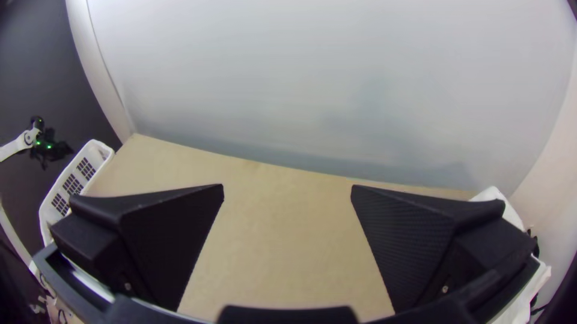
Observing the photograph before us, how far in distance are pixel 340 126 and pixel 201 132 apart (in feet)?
1.653

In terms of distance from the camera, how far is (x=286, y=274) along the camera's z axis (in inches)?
11.36

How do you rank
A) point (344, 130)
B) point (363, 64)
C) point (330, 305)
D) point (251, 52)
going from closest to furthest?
point (330, 305) → point (363, 64) → point (251, 52) → point (344, 130)

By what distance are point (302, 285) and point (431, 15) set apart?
52.2 cm

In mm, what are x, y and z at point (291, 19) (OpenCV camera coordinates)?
(4, -240, 370)

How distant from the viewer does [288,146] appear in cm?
61.0

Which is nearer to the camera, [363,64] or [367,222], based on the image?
[367,222]

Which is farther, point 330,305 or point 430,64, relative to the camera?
point 430,64

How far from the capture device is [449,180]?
1.565 feet

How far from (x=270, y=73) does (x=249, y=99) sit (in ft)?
0.365

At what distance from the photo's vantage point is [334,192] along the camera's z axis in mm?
407

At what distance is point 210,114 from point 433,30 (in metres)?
0.649

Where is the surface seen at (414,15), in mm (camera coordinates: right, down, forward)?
(230, -224, 277)

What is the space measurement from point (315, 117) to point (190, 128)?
1.632 ft

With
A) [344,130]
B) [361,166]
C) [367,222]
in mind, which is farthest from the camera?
[361,166]

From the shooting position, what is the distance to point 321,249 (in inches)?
12.46

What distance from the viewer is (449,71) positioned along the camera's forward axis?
311 millimetres

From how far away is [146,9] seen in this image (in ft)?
1.428

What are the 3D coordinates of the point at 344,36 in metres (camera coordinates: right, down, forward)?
(0.109, -0.198, 0.360)

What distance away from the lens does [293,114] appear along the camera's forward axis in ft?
1.745

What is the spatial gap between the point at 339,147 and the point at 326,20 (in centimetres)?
32.8

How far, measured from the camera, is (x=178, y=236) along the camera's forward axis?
0.063 m

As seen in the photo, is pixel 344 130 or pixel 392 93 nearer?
pixel 392 93
